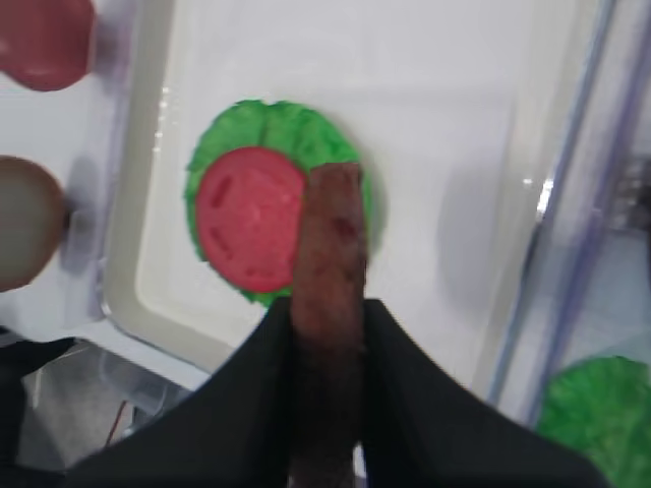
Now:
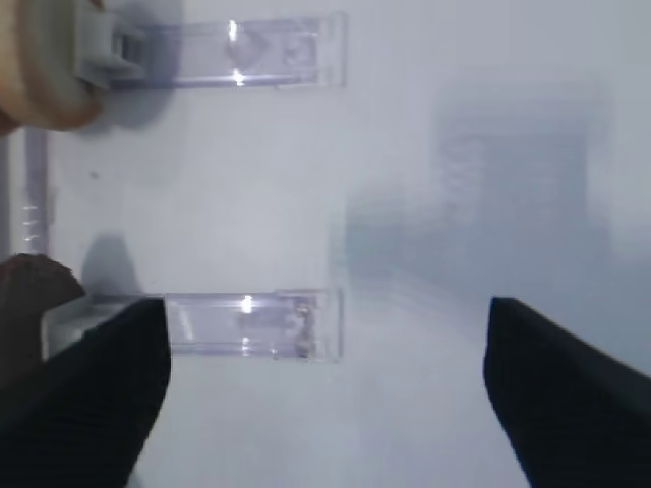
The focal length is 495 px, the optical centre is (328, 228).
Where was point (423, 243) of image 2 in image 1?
out of view
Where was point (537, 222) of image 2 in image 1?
out of view
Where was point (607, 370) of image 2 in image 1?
on the gripper
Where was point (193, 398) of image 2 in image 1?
out of view
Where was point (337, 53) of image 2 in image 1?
out of view
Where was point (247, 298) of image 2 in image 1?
out of view
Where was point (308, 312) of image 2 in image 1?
out of view
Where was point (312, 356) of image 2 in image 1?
out of view
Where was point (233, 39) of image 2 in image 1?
out of view
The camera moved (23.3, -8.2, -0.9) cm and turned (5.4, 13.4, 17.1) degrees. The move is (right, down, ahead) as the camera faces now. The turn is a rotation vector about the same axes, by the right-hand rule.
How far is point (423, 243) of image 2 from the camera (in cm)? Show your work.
In image 1: out of view, so can't triangulate
Estimated depth ≈ 26.1 cm
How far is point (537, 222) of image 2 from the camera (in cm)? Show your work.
In image 1: out of view, so can't triangulate
Estimated depth ≈ 25.5 cm
